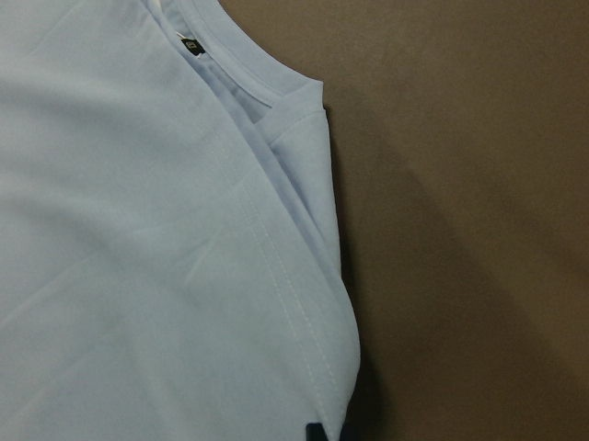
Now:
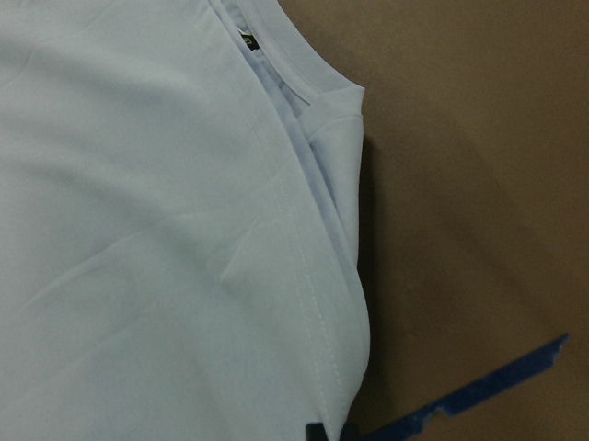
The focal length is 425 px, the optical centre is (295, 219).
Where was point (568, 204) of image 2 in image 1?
out of view
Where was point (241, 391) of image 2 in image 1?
out of view
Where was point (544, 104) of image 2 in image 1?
out of view
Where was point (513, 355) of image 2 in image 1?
out of view
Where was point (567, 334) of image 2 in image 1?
out of view
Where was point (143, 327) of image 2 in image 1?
out of view
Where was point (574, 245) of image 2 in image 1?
out of view
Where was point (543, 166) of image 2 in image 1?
out of view
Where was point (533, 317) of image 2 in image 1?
out of view
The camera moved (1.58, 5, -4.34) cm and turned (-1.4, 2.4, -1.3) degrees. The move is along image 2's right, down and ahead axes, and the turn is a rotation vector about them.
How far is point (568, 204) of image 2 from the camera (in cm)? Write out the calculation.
Match in image 1: out of view, so can't triangulate
Estimated depth ≈ 21.3 cm
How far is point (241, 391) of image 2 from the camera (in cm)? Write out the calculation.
Match in image 1: out of view, so can't triangulate
Estimated depth ≈ 20.7 cm
